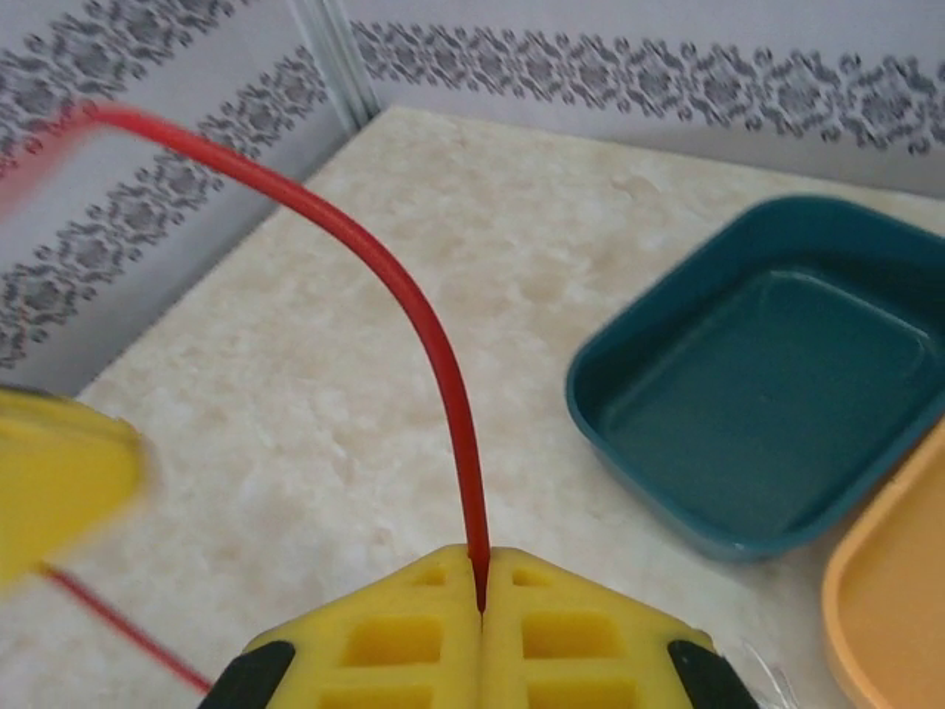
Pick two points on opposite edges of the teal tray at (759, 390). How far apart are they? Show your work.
Real size ≈ 17.5 cm
Edge pixels: (694, 253), (879, 479)
Size in pixels = √((879 − 694)² + (479 − 253)²) = 292 px
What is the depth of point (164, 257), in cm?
63.3
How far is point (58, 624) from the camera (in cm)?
41.2
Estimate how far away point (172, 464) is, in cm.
47.7
